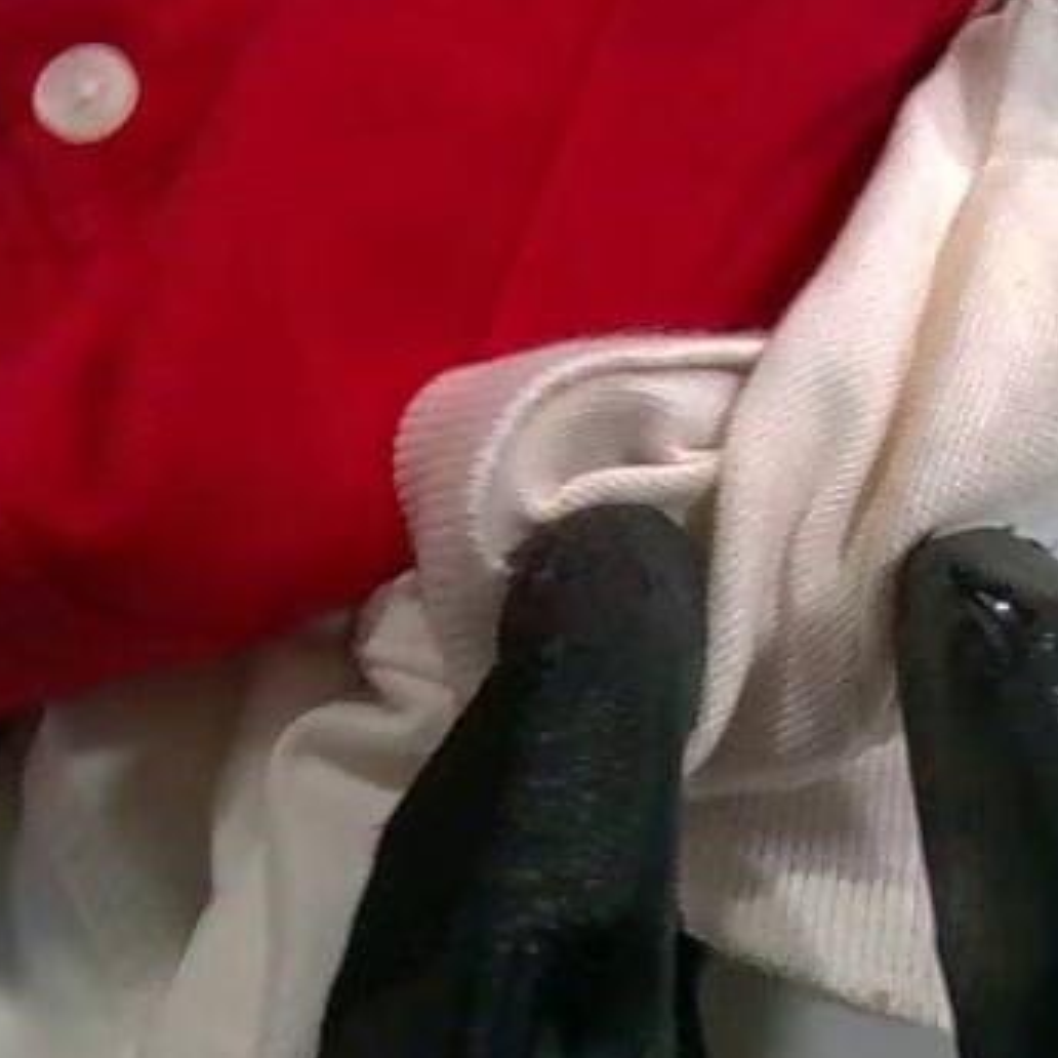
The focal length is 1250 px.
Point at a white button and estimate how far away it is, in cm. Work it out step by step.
Pixel: (87, 90)
Opposite edges: (49, 132), (125, 56)
Size in the image = √((125 - 49)² + (132 - 56)²) = 107 px
Actual size ≈ 1.2 cm
Distance from the camera = focal length × actual size / size in the image = 1250 × 1.2 / 107 = 14.0 cm
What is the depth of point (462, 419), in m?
0.10
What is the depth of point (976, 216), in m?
0.12
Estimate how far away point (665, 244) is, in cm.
12.5
